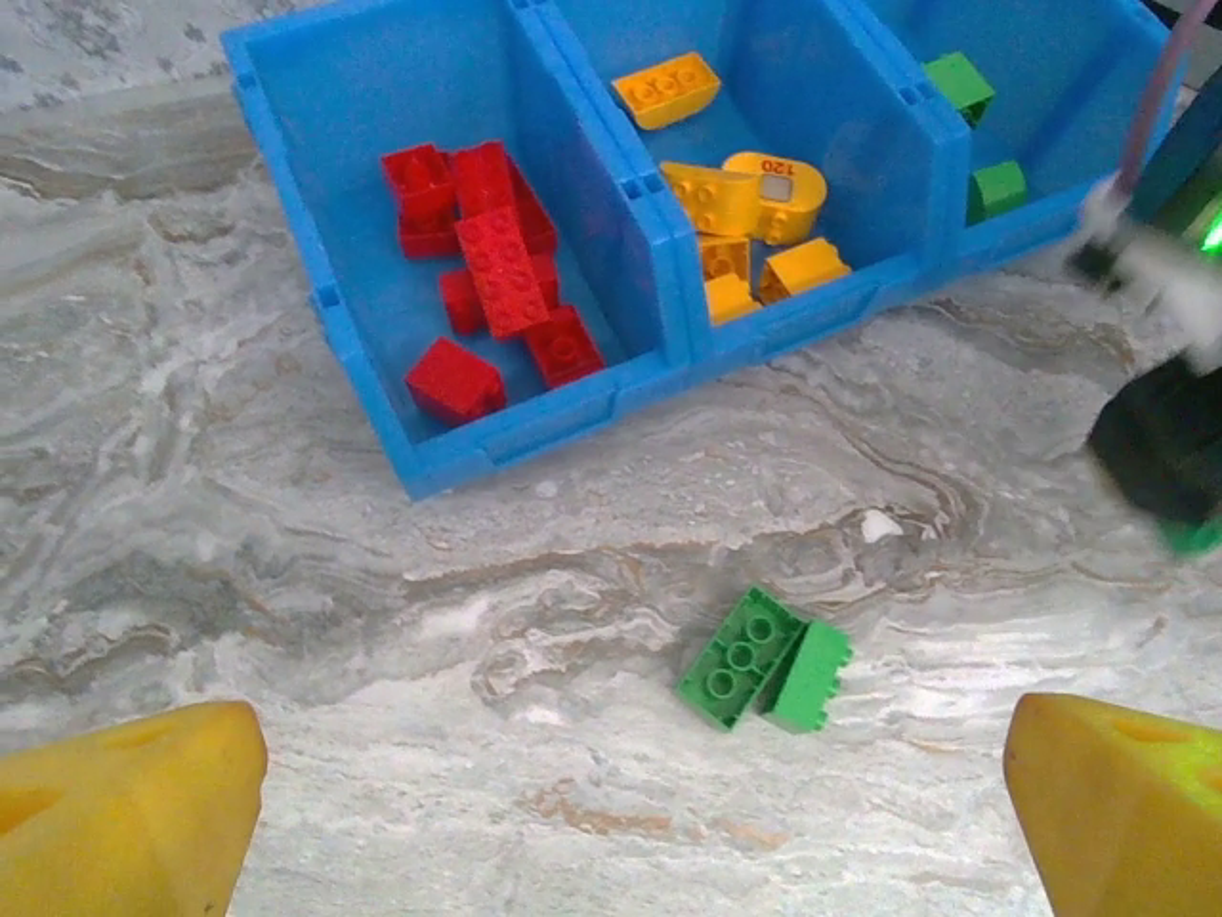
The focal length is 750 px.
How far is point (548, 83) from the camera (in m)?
0.377
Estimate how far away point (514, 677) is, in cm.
36.6
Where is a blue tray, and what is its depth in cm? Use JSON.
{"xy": [340, 85], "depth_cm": 40.2}
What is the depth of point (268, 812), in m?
0.339
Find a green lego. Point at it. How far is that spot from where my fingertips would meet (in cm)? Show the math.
Where the fingertips would meet: pixel (630, 741), depth: about 9.3 cm
Green lego: pixel (722, 682), depth: about 35.6 cm
Ahead = object depth - fingertip depth = 35.6 - 9.3 = 26.3 cm
Right of the fingertips: about 4.7 cm
Down from the fingertips: about 7.1 cm
Distance = sqrt(ahead^2 + right^2 + down^2) = sqrt(26.3^2 + 4.7^2 + 7.1^2) = 27.6 cm
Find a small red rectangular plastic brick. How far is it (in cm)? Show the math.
Position in the image: (455, 386)
Edges: (438, 419), (477, 356)
Size in pixels = sqrt((477 - 438)^2 + (419 - 356)^2) = 74 px
Real size: about 4.0 cm
Depth = focal length * real size / size in pixels = 750 * 4.0 / 74 = 40.5 cm
